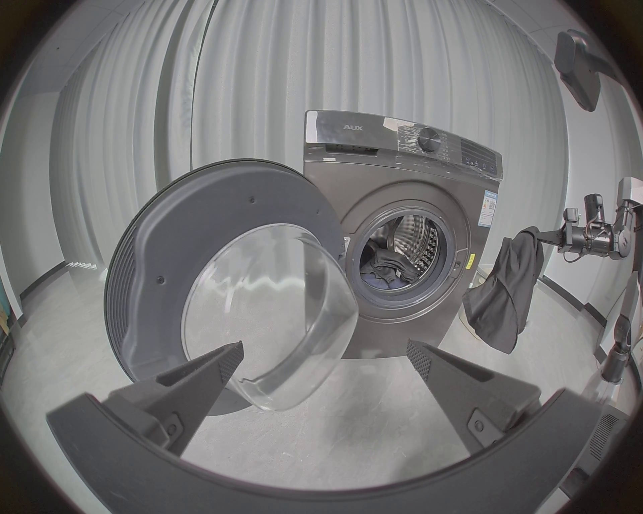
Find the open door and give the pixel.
(227, 281)
